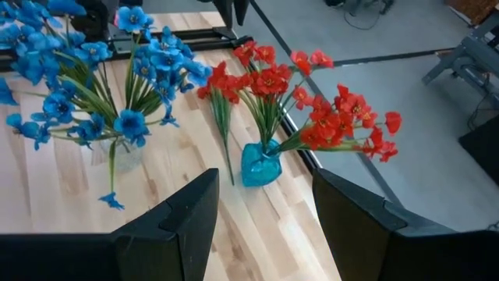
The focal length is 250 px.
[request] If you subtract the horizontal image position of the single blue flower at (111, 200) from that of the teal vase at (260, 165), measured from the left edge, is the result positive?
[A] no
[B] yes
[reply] [B] yes
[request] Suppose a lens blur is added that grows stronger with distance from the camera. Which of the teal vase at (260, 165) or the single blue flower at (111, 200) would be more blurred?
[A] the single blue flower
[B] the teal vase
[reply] [B] the teal vase
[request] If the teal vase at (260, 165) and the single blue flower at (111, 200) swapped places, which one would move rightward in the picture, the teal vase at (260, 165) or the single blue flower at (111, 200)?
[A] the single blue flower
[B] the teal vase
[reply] [A] the single blue flower
